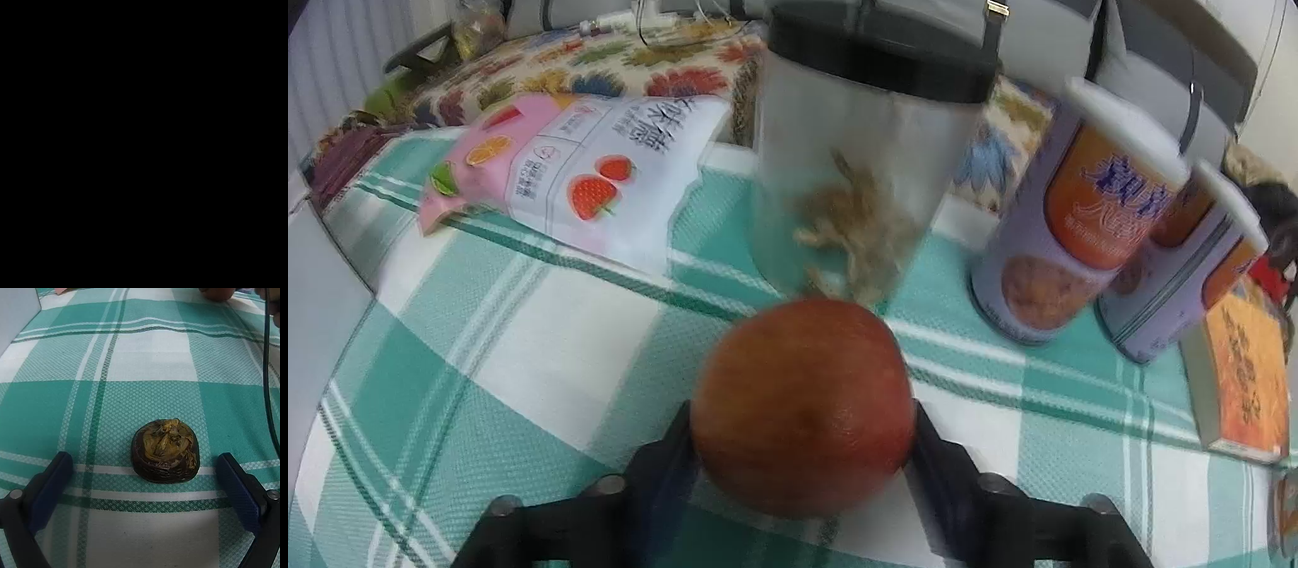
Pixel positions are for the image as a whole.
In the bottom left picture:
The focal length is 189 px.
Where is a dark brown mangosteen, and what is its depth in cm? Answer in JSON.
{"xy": [165, 452], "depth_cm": 9.3}
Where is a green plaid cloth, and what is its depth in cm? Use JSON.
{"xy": [145, 353], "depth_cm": 17.5}
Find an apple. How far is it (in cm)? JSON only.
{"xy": [217, 291], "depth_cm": 24.2}
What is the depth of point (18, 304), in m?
0.20
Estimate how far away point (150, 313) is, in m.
0.23
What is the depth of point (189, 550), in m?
0.08
